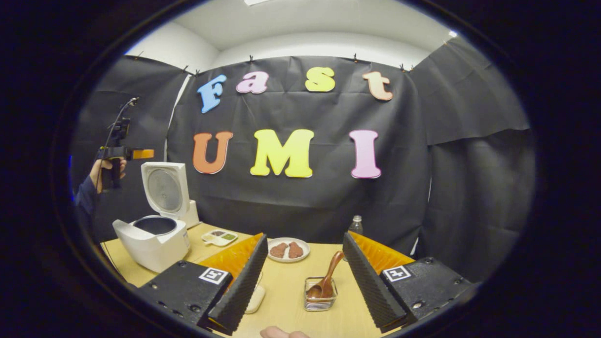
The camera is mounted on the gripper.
What's the length of the vector from the plate at 288,249 to the spot at pixel 310,205?
about 30.5 cm

How far is the small compartment dish at 219,237 away from the wooden table at 286,293?
about 49.4 cm

The spot at pixel 324,241 from the spot at pixel 189,222, distance?
about 80.7 cm

delta depth the spot at pixel 195,84 vs the plate at 288,249?
about 26.4 cm

